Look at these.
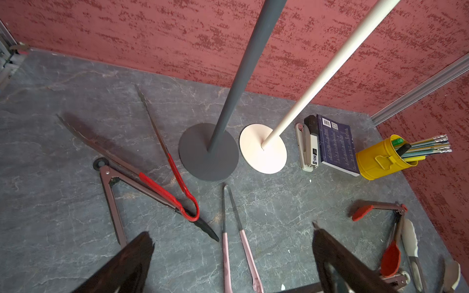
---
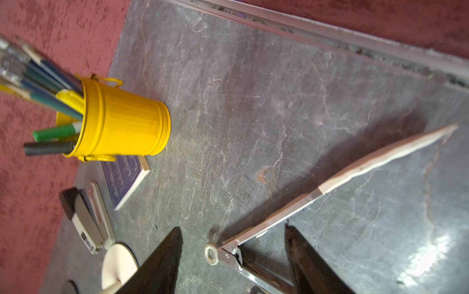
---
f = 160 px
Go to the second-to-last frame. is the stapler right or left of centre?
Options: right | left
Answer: right
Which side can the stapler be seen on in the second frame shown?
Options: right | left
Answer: left
